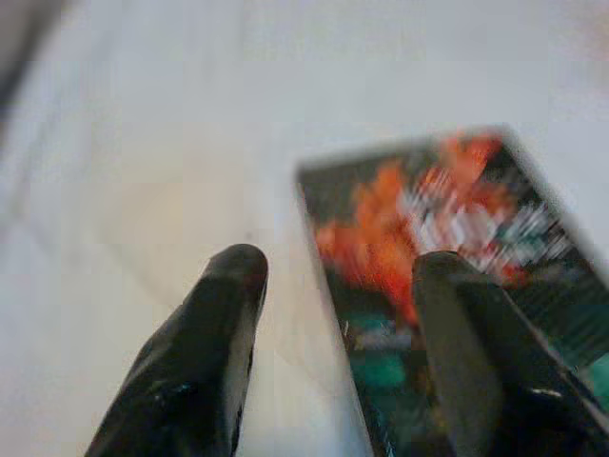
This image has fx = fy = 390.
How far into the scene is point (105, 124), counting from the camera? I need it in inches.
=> About 9 inches.
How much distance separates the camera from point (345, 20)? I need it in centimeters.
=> That's 32 centimeters.
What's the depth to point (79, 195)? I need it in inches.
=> The camera is 8 inches from point (79, 195).
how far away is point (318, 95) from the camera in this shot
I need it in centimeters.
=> The depth is 26 centimeters.
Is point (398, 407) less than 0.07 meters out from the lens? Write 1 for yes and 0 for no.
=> 0
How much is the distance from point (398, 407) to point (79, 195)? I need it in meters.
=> Around 0.18 meters.
